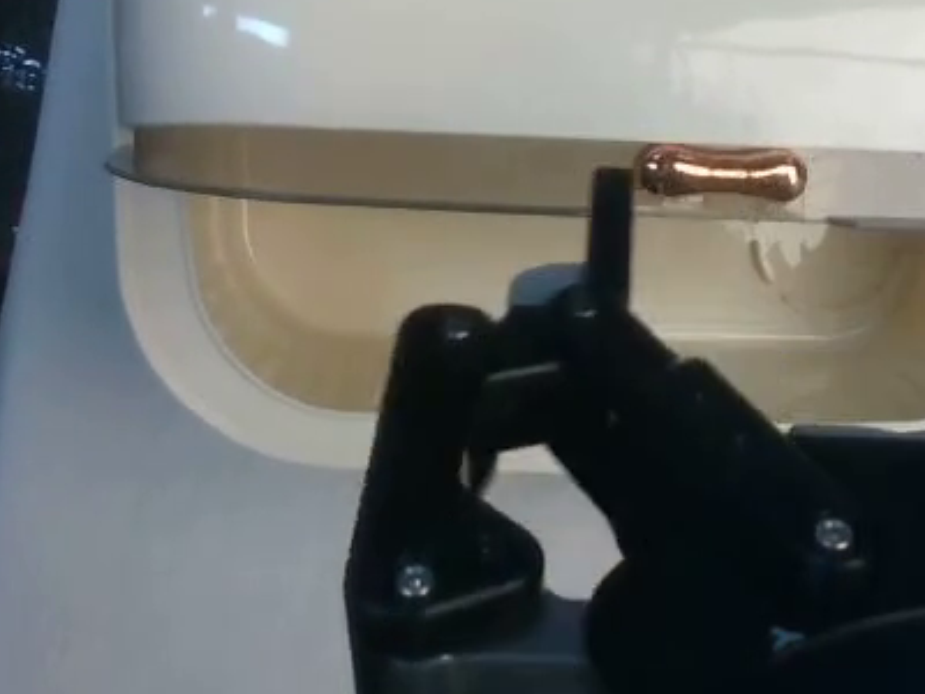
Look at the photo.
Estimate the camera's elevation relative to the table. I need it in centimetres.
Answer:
62.6 cm.
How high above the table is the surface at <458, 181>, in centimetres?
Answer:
27.0 cm.
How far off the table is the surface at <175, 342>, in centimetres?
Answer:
15.2 cm.
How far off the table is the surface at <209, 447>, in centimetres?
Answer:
0.0 cm.
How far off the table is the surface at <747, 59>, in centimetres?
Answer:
26.5 cm.
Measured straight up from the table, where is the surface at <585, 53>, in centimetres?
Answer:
26.8 cm.
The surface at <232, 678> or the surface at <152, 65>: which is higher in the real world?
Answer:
The surface at <152, 65>.
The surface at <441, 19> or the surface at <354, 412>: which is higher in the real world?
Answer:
The surface at <441, 19>.
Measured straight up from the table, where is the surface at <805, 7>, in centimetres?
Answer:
26.1 cm.
